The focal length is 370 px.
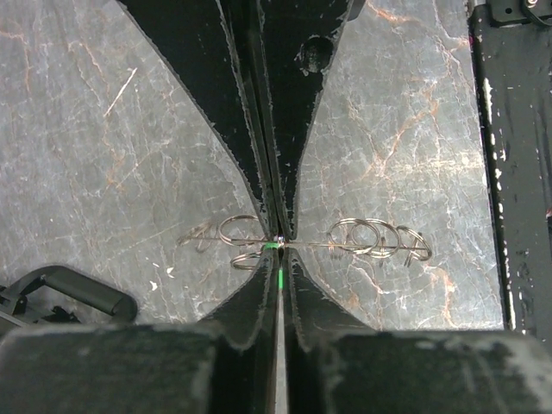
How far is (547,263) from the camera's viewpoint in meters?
0.33

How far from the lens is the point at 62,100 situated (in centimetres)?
46.1

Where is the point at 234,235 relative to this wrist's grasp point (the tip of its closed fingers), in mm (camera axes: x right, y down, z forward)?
(-46, 12, 248)

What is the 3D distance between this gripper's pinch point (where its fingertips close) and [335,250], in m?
0.23

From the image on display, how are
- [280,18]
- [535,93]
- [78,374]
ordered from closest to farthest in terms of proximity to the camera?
[78,374]
[280,18]
[535,93]

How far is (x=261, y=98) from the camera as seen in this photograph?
94 millimetres

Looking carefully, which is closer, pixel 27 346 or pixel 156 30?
pixel 27 346

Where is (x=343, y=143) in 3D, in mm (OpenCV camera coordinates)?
(70, -65, 383)

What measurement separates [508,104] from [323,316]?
367 millimetres

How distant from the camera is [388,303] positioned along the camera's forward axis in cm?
35.8

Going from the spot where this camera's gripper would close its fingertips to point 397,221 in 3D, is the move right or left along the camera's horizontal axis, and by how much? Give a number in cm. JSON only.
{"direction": "right", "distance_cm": 11.8}

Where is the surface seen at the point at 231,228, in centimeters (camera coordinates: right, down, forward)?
(-4.7, 2.3, 39.9)

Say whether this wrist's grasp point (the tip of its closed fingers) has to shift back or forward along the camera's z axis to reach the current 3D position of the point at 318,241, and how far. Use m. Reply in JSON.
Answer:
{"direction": "forward", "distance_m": 0.229}

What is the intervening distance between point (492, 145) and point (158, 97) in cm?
36.1

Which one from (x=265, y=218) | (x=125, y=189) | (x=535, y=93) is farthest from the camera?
(x=125, y=189)

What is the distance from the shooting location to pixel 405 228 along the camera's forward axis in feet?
1.19

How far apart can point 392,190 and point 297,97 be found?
0.30 metres

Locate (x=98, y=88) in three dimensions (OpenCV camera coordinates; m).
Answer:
(-0.213, -0.143, 0.452)

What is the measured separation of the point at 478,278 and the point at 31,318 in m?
0.44

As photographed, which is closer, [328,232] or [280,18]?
[280,18]

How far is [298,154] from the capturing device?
0.11 metres

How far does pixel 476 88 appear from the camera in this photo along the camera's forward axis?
36.7 centimetres

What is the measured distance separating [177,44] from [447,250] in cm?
33.7

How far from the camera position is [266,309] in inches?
3.44

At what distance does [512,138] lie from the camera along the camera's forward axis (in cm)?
34.9

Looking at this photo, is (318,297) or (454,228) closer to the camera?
(318,297)

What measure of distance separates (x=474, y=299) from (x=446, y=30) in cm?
26.8
